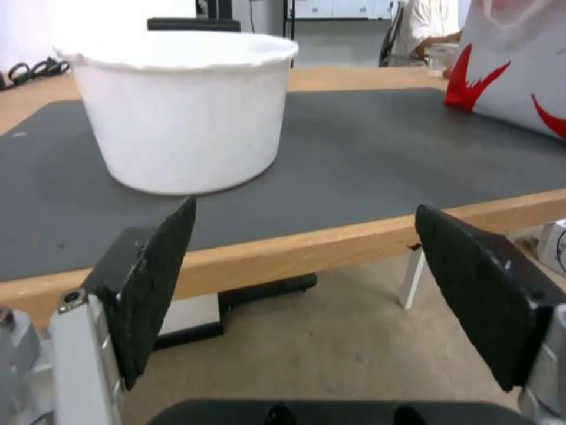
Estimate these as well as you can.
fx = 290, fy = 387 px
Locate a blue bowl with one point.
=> blue bowl not visible
